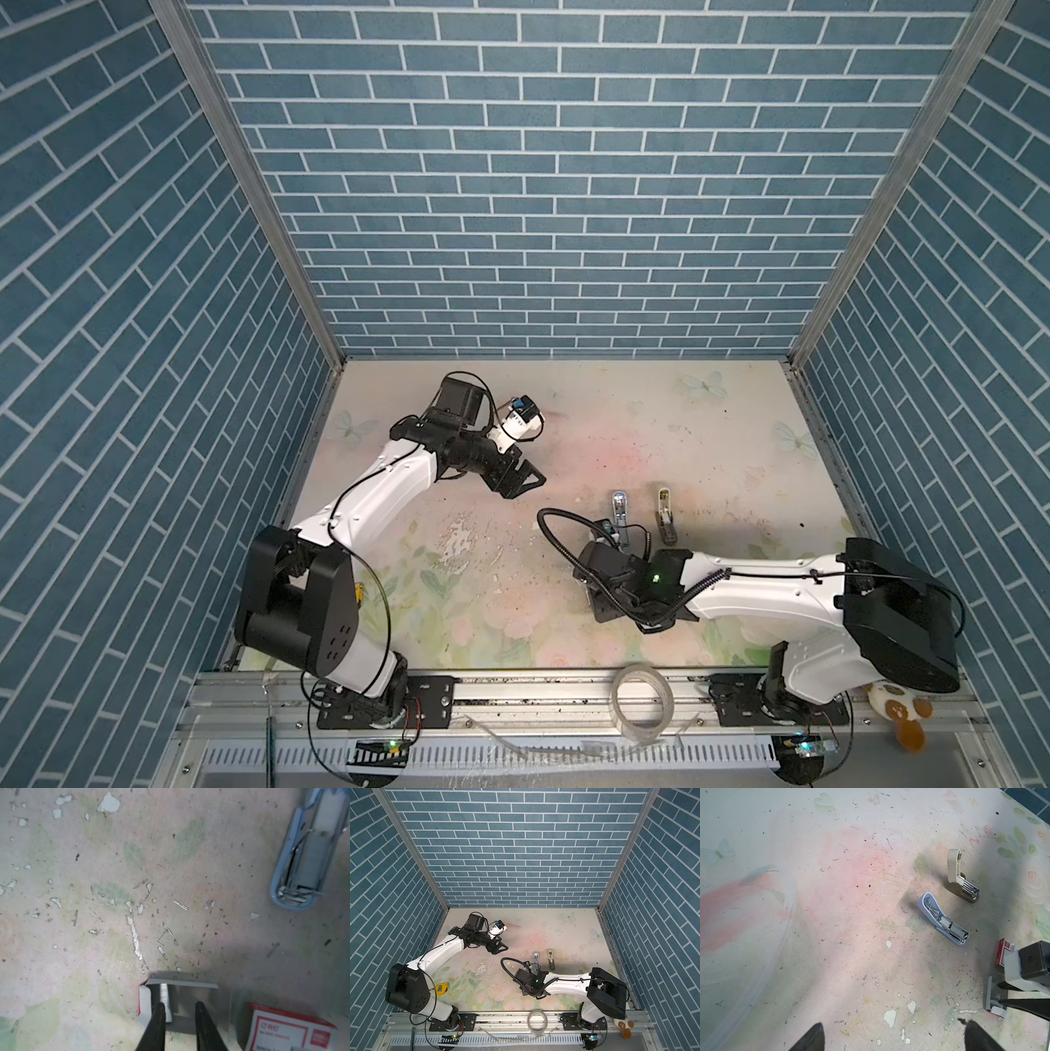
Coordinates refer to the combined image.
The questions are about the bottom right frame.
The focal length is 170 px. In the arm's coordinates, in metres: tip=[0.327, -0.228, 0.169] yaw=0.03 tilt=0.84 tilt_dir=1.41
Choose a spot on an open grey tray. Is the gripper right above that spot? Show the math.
Open grey tray: at (990, 995)
Going straight down, the gripper lands at: (867, 1011)
Error right in the picture ≈ 0.197 m
Error up in the picture ≈ 0.017 m
Picture right, in the arm's axes = (cos(yaw), sin(yaw)) = (cos(0.03), sin(0.03)) = (1.000, 0.030)
Picture up, in the arm's axes = (-sin(yaw), cos(yaw)) = (-0.030, 1.000)
Move = error right × picture right + error up × picture up = 0.197 × (1.000, 0.030) + 0.017 × (-0.030, 1.000) = (0.196, 0.023) m
Goal = tip + move = (0.327, -0.228) + (0.196, 0.023) = (0.523, -0.205) m
Length of the move = √(0.196² + 0.023²) = 0.197 m
Lined up (within 0.02 m)? 0.197 ≥ 0.02, so no
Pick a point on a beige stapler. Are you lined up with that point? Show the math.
Beige stapler: at (960, 878)
Going straight down, the gripper lands at: (867, 1011)
Error right in the picture ≈ 0.159 m
Error up in the picture ≈ 0.205 m
Picture right, in the arm's axes = (cos(yaw), sin(yaw)) = (cos(0.03), sin(0.03)) = (1.000, 0.030)
Picture up, in the arm's axes = (-sin(yaw), cos(yaw)) = (-0.030, 1.000)
Move = error right × picture right + error up × picture up = 0.159 × (1.000, 0.030) + 0.205 × (-0.030, 1.000) = (0.153, 0.210) m
Goal = tip + move = (0.327, -0.228) + (0.153, 0.210) = (0.480, -0.018) m
Length of the move = √(0.153² + 0.210²) = 0.260 m
Lined up (within 0.02 m)? 0.260 ≥ 0.02, so no
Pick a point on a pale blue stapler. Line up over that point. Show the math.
Pale blue stapler: at (941, 919)
Going straight down, the gripper lands at: (867, 1011)
Error right in the picture ≈ 0.117 m
Error up in the picture ≈ 0.132 m
Picture right, in the arm's axes = (cos(yaw), sin(yaw)) = (cos(0.03), sin(0.03)) = (1.000, 0.030)
Picture up, in the arm's axes = (-sin(yaw), cos(yaw)) = (-0.030, 1.000)
Move = error right × picture right + error up × picture up = 0.117 × (1.000, 0.030) + 0.132 × (-0.030, 1.000) = (0.113, 0.136) m
Goal = tip + move = (0.327, -0.228) + (0.113, 0.136) = (0.440, -0.092) m
Length of the move = √(0.113² + 0.136²) = 0.177 m
Lined up before the move (within 0.02 m)? 0.177 ≥ 0.02, so no
